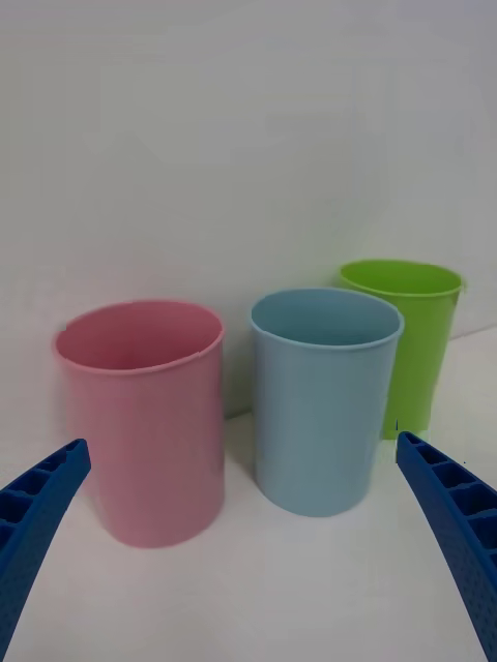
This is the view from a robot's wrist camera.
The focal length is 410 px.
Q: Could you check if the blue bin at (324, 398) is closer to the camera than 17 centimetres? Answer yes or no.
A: No
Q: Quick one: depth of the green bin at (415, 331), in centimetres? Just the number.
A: 50.6
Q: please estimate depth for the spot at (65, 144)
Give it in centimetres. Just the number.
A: 39.7
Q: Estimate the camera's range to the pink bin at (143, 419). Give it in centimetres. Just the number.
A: 35.3
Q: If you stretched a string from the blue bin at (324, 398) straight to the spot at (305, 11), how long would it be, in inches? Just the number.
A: 17.0
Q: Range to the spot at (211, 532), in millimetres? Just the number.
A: 445
